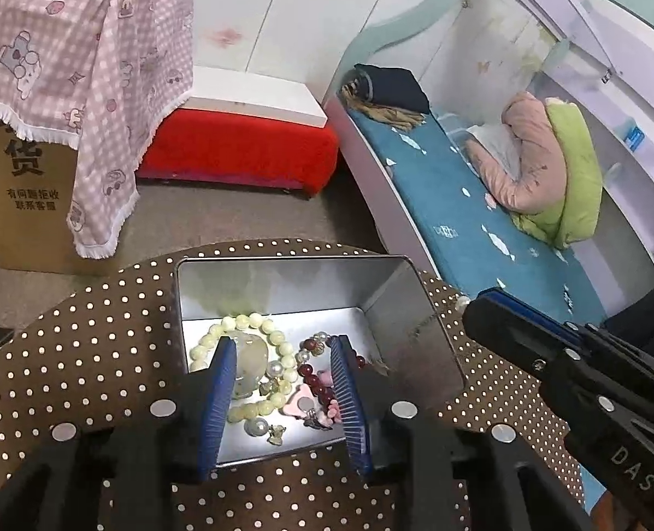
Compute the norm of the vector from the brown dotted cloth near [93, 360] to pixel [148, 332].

4.0 cm

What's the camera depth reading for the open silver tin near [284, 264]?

17.6 cm

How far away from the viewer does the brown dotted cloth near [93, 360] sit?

15.7 cm

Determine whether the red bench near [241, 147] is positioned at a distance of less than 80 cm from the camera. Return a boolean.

False

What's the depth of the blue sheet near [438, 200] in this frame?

106.2 cm

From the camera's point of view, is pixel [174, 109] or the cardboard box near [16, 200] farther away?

Pixel [174, 109]

